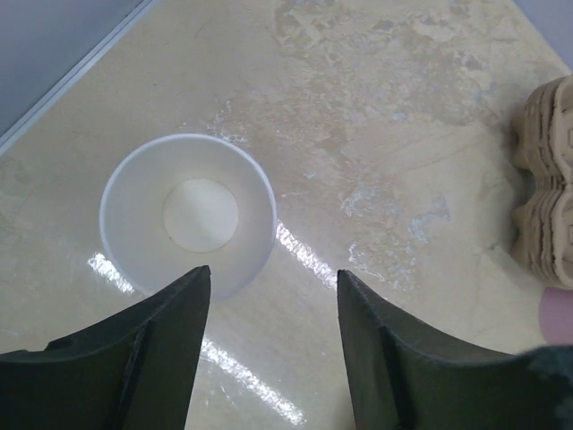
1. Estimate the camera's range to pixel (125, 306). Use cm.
I'd estimate 31.9 cm.
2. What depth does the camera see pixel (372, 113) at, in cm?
The depth is 36.9 cm.
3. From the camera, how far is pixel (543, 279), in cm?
Approximately 35.3 cm.
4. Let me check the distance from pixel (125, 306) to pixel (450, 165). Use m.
My estimate is 0.367 m.
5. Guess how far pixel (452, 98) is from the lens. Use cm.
Roughly 38.9 cm.
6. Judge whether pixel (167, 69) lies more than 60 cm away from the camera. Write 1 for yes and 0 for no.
0
